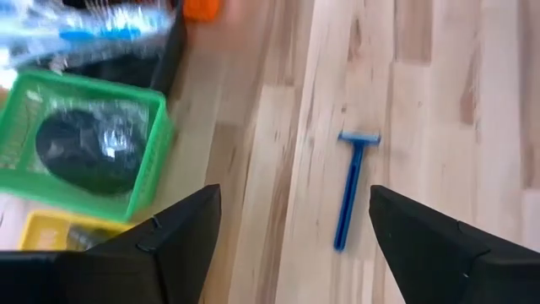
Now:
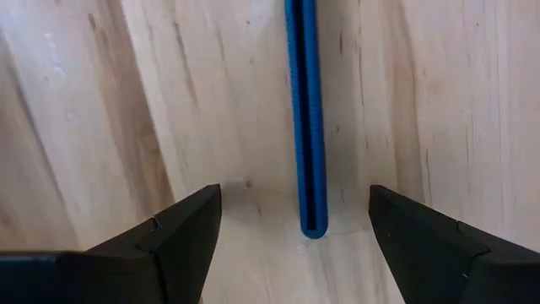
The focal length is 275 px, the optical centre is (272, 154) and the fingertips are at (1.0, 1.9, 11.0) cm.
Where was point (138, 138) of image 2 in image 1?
[281, 196]
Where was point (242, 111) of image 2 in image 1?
[324, 189]
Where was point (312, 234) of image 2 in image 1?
[337, 249]
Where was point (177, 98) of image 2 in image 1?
[301, 184]
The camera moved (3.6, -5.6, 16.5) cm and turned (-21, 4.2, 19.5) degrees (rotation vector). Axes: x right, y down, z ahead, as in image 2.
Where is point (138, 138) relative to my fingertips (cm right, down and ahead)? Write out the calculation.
Match in image 1: (281, 196)
Lens distortion: small
Without the rotation = (281, 196) rotated by (21, -4.2, -19.5) degrees = (257, 94)
Shift in x = 257 - 138 = 119 px
Pixels from centre = 257 - 272 = -15 px
Depth = (focal length · move right - pixels from centre · move ahead) / shift = (275 · 3.6 - (-15) · 16.5) / 119 = (990 - (-247.5)) / 119 = 1237.5 / 119 = 10.4 cm
Right of the camera = (x - centre x) · depth / focal length = (138 - 272) · 10.4 / 275 = -5.1 cm
Down from the camera = (y - centre y) · depth / focal length = (138 - 154) · 10.4 / 275 = -0.6 cm
Offset = (right, down, depth) - fingertips = (-5.1, -0.6, 10.4) - (1.0, 1.9, 11.0) = (-6.1, -2.5, -0.6) cm
If I closed now, would that point be between the fingertips? no
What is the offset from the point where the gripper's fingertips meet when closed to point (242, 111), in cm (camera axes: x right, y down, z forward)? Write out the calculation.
Match in image 1: (324, 189)
Lens distortion: small
Without the rotation = (324, 189) rotated by (21, -4.2, -19.5) degrees = (296, 72)
Shift in x = 296 - 242 = 54 px
Pixels from centre = 296 - 272 = 24 px
Depth = (focal length · move right - pixels from centre · move ahead) / shift = (275 · 3.6 - 24 · 16.5) / 54 = (990 - 396) / 54 = 594 / 54 = 11.0 cm
Right of the camera = (x - centre x) · depth / focal length = (242 - 272) · 11.0 / 275 = -1.2 cm
Down from the camera = (y - centre y) · depth / focal length = (111 - 154) · 11.0 / 275 = -1.7 cm
Offset = (right, down, depth) - fingertips = (-1.2, -1.7, 11.0) - (1.0, 1.9, 11.0) = (-2.2, -3.6, 0.0) cm
If I closed now, would that point be between the fingertips? no
